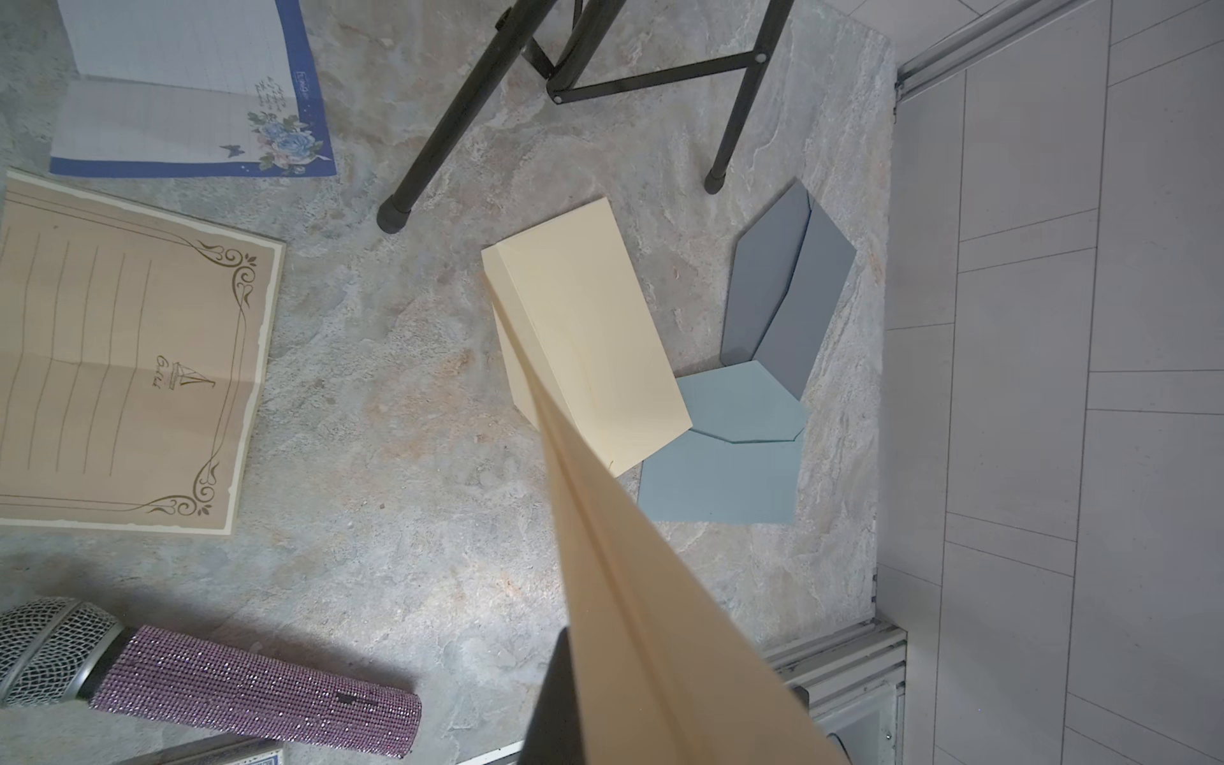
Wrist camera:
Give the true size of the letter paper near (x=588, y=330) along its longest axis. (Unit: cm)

21.9 centimetres

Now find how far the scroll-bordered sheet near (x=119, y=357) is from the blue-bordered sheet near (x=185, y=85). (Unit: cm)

15.8 centimetres

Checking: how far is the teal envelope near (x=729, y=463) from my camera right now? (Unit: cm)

46.2 centimetres

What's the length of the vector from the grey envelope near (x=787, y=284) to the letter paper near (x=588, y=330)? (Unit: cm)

25.5 centimetres

